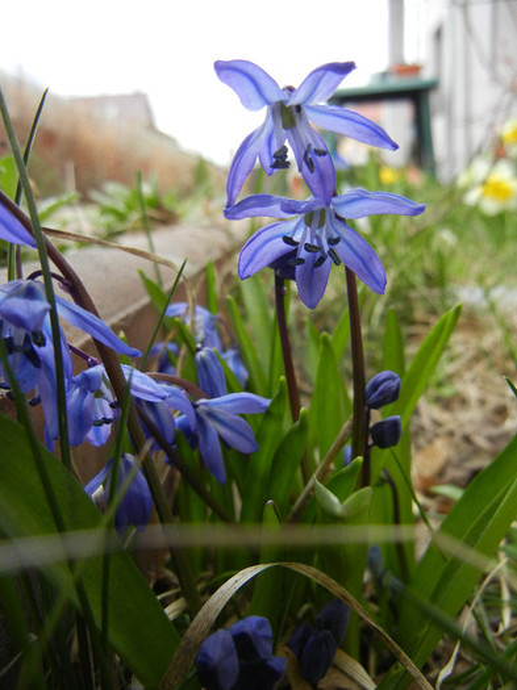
Planning a pinch grasp on the cluster of blue flowers at (322, 210): how wide is it? roughly 0.042 meters
Depth of the green stalk at (288, 366) from the viewer? roughly 0.198 meters
In three-dimensional space, how far apart are the green stalk at (288, 366) and the blue flower at (317, 237)? roughly 0.030 meters
The nodding flower at (294, 124): how wide? roughly 0.033 meters
Give me the depth of the cluster of blue flowers at (322, 210). roughly 0.178 meters
